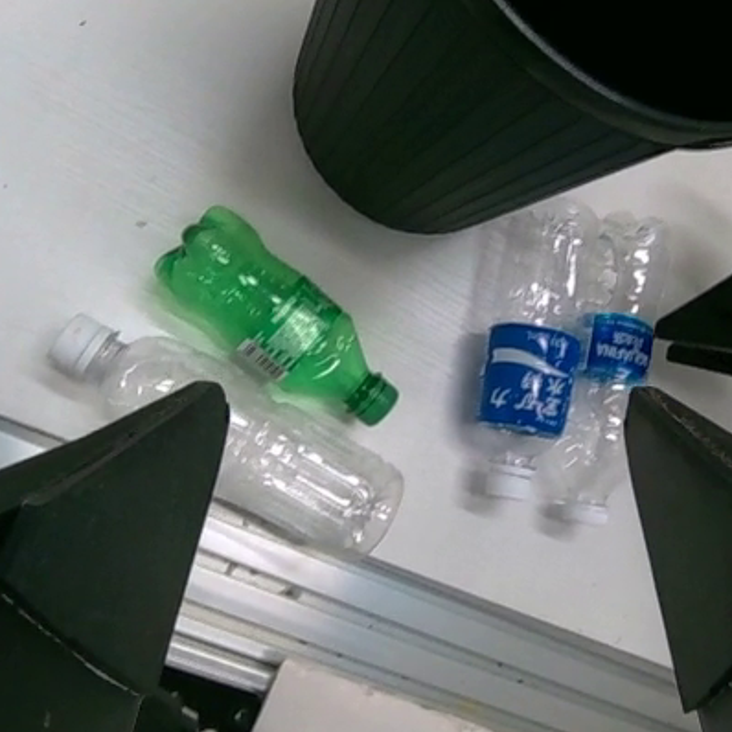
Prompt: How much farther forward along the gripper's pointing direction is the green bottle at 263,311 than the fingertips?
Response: 0.180 metres.

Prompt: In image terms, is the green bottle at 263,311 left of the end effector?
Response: Yes.

